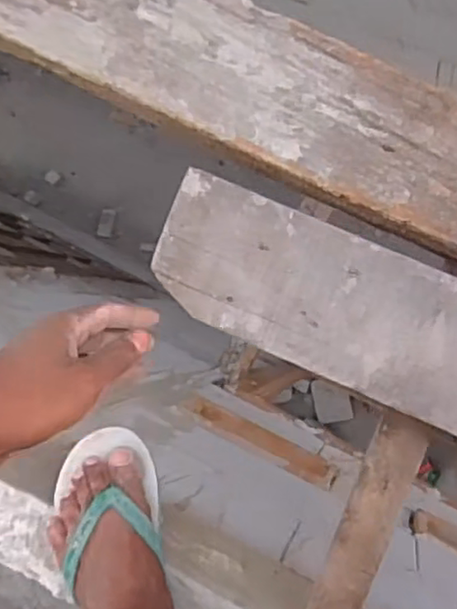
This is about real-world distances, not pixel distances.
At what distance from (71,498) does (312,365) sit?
12.77 inches

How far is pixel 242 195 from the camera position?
55.8cm

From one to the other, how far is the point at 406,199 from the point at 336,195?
0.057m

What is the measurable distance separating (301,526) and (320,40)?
27.75 inches

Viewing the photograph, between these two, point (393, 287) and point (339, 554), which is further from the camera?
point (339, 554)

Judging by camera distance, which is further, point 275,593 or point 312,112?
point 275,593

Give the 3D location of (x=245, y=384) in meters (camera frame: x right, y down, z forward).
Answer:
(0.054, 0.222, 1.793)

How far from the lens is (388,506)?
0.568 metres

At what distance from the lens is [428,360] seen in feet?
1.669

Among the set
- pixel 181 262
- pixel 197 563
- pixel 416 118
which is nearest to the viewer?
pixel 416 118

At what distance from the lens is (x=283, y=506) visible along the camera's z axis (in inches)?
40.01

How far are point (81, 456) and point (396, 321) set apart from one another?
389mm

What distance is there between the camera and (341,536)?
58.7 cm

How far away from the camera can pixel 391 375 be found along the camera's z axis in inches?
20.26

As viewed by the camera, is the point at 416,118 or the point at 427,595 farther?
the point at 427,595

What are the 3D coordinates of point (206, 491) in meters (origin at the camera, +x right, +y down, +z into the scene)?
(-0.028, 0.280, 0.972)

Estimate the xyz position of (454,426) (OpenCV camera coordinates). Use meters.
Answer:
(0.183, 0.099, 0.500)

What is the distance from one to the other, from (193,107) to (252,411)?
1.059 metres

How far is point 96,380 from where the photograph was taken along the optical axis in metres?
0.427

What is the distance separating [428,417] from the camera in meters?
0.506

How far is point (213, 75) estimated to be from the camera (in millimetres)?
553

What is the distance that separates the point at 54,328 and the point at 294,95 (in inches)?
10.46

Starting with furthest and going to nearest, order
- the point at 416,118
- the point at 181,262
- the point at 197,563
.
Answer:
the point at 197,563, the point at 181,262, the point at 416,118
